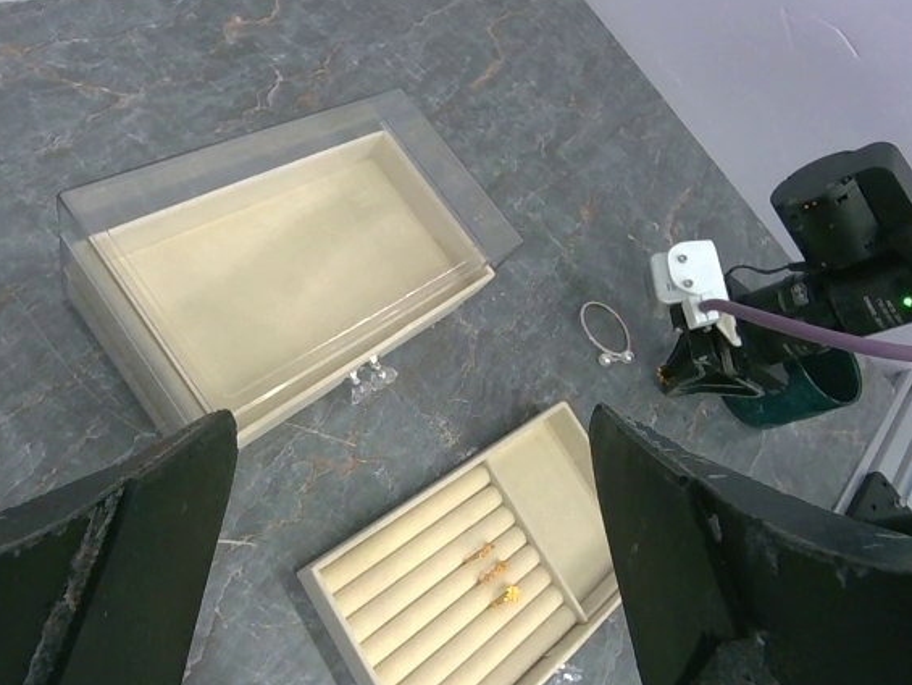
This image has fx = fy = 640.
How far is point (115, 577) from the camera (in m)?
0.09
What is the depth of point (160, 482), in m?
0.10
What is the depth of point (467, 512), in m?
0.42
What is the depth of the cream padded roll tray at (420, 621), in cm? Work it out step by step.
Physical span ≈ 13.2 cm
Edges: (426, 492), (548, 677)
Apparent span = √((548 − 426)² + (677 − 492)²) = 222 px
Distance = focal length × physical span / apparent span = 640 × 13.2 / 222 = 38.1 cm
